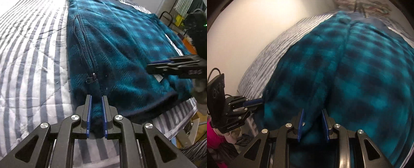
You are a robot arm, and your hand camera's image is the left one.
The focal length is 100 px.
> camera to the teal plaid fleece jacket located at (x=120, y=49) distance pls
Give it in mm.
Around 169 millimetres
> camera to point (x=157, y=87) distance pls
Give it in mm.
Around 165 millimetres
> camera to point (x=110, y=77) distance pls
Give it in mm.
Around 138 millimetres
> camera to the grey-and-white striped quilt located at (x=14, y=56) distance pls
Give it in mm.
Around 120 millimetres
